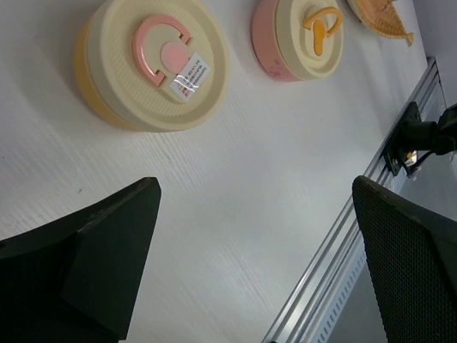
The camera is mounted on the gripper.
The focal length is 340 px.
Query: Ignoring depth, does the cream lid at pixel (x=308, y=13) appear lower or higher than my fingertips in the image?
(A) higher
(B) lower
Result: (A)
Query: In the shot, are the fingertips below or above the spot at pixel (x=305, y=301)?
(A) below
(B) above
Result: (B)
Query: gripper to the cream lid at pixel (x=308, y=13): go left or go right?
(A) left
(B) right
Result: (B)
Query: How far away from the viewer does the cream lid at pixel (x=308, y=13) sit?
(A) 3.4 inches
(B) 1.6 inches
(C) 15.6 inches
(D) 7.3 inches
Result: (C)
